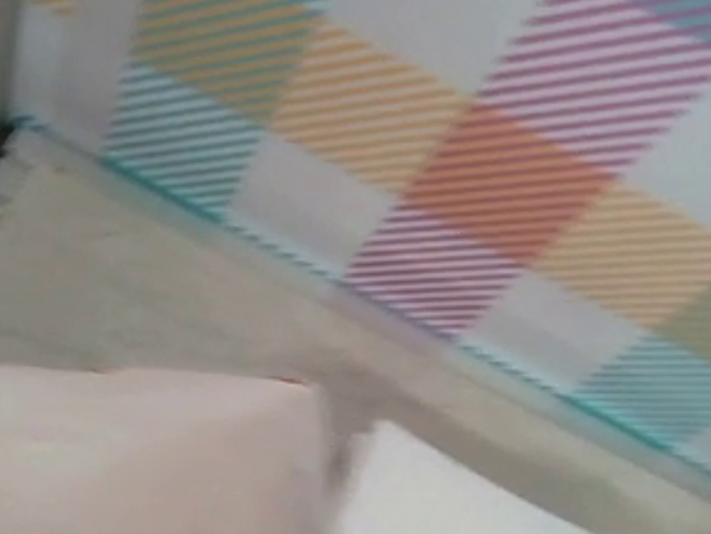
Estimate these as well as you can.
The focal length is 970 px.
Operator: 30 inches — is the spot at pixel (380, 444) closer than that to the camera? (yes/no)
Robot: yes
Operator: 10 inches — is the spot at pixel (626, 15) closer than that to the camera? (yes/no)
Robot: no
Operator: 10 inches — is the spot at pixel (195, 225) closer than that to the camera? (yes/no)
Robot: no
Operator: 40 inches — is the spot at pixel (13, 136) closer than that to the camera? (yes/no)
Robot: yes
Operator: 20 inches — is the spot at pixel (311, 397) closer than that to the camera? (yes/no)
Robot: yes
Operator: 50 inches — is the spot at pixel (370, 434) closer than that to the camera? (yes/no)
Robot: yes
